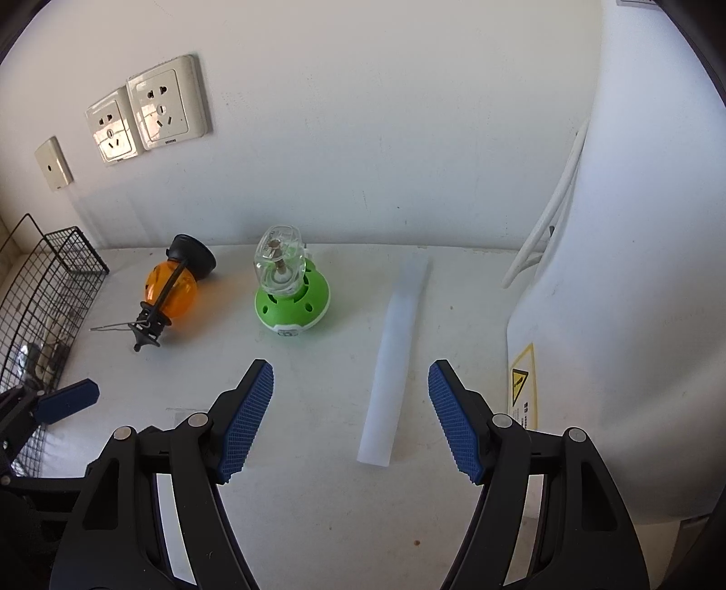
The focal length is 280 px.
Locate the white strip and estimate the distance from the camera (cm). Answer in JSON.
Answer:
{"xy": [394, 358], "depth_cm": 21.2}

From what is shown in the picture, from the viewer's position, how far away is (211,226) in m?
0.294

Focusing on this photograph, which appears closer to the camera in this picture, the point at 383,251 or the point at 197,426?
the point at 197,426

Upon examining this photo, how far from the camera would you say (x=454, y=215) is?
26.0 cm

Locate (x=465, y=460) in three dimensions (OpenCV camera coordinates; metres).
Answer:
(0.034, 0.050, 0.068)

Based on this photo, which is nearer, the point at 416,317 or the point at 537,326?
the point at 537,326

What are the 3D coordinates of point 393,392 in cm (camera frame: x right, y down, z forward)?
(3.1, 7.2, 19.6)

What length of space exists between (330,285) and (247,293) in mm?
82

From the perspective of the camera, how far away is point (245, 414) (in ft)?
0.272

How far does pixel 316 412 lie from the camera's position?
0.628 ft

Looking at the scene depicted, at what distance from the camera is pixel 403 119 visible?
0.189 meters

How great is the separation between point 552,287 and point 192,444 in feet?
0.607

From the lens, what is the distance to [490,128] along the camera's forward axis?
18.0 cm

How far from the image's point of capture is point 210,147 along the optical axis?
0.702 ft

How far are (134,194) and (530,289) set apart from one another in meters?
0.422

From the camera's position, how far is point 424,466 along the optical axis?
0.530 feet

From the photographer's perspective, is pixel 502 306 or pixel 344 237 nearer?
pixel 502 306

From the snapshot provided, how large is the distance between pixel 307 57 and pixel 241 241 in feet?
0.720
